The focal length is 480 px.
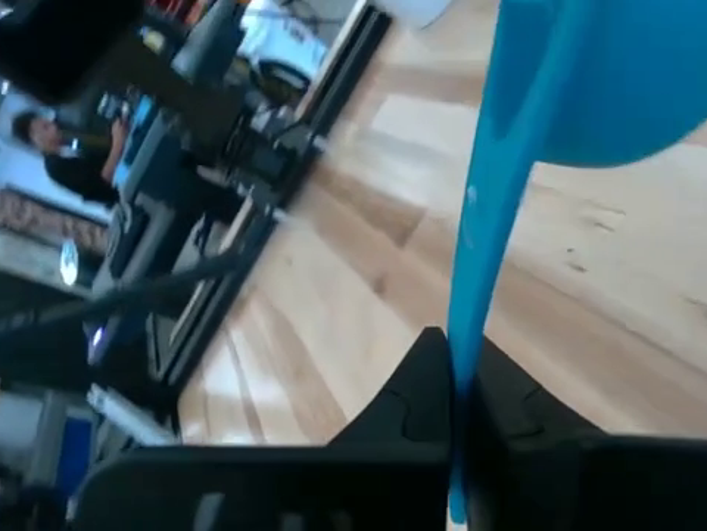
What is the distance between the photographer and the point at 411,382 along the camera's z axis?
0.076m

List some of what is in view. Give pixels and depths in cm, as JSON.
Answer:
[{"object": "bowl", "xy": [642, 74], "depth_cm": 7.2}]

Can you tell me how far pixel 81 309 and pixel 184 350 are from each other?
0.142 metres

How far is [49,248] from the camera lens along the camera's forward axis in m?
4.953

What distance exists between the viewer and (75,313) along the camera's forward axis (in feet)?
2.029

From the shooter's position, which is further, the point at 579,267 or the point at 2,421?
the point at 2,421

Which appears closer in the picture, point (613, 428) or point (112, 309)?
point (613, 428)

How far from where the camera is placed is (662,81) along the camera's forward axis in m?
0.073

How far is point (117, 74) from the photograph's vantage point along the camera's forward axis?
52.7 cm

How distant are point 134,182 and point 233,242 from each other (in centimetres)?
40.1

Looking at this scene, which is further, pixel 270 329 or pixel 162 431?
pixel 162 431

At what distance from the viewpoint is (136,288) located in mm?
639

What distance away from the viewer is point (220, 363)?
628 mm

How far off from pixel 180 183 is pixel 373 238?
67.6 cm

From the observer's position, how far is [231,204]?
1.050 metres

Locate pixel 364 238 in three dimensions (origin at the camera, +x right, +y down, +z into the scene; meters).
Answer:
(0.012, -0.026, 0.457)

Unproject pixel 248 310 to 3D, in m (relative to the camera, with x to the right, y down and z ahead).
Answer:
(-0.132, 0.057, 0.619)

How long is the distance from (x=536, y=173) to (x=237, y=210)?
836 millimetres
